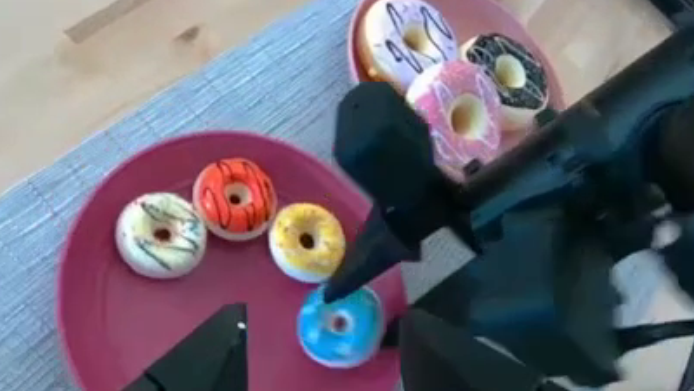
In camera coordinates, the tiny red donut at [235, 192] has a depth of 0.355 m.
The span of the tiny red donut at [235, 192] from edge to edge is 0.053 m.
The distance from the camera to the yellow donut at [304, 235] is 0.364 m.
